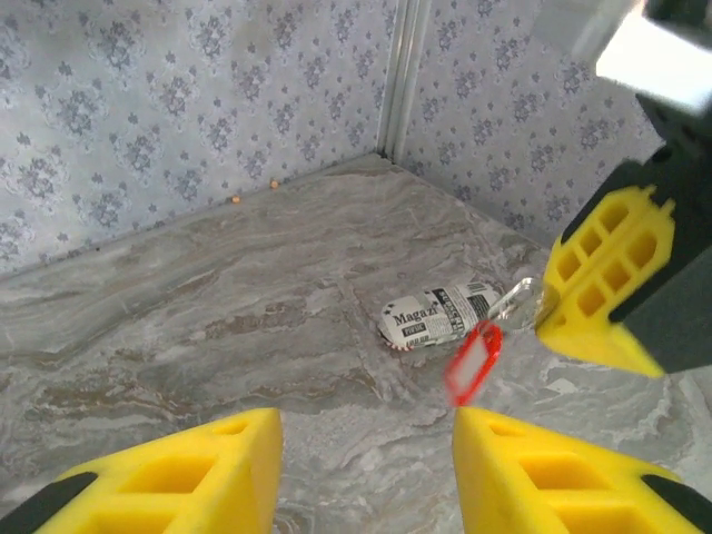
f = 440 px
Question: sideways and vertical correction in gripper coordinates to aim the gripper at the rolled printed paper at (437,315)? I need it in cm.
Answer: 8.0 to the right / 18.7 down

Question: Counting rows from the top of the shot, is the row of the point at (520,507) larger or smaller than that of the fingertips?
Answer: Larger.

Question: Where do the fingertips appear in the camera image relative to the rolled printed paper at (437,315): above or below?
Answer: Below.

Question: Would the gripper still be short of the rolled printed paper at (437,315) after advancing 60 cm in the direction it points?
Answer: No.

